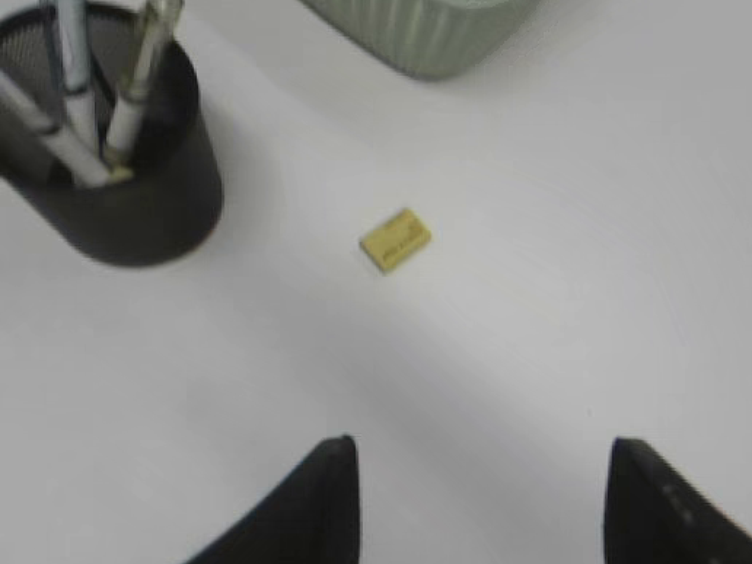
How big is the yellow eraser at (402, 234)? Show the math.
Physical span: about 3.3 cm
Edges: (372, 258), (420, 221)
Span in pixels = sqrt((420 - 372)^2 + (258 - 221)^2) = 61 px
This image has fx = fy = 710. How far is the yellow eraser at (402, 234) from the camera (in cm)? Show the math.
Depth = focal length * physical span / span in pixels = 710 * 3.3 / 61 = 38.4 cm
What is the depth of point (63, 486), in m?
0.312
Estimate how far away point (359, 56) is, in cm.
39.7
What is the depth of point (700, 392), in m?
0.394
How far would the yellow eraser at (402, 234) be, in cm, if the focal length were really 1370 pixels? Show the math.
Depth = focal length * physical span / span in pixels = 1370 * 3.3 / 61 = 74.1 cm
